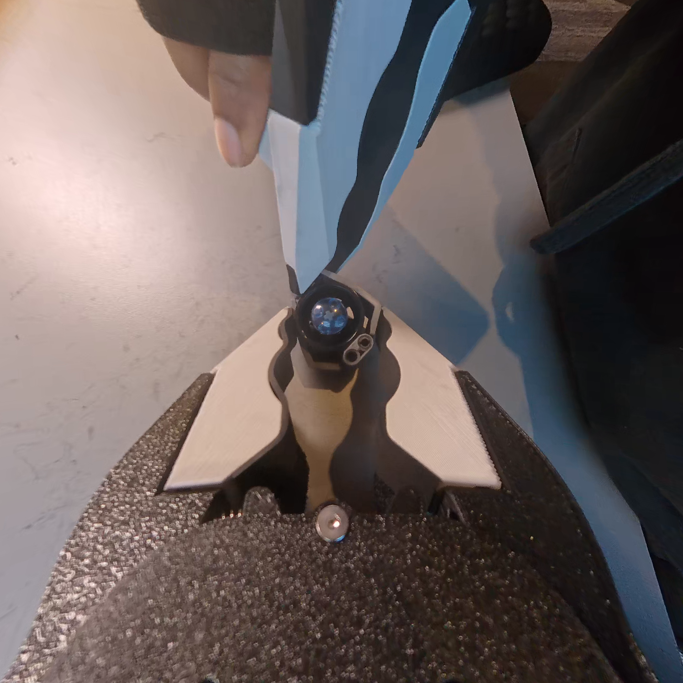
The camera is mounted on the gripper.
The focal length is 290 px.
Is the distance from the camera to point 322,185 greater than the distance to point 72,490? No
So how far away from us is point 75,352 in this picture? Close to 146 mm.
Roughly how far is point 72,490 from point 230,203 in the actual scene? Estimated: 168 mm.
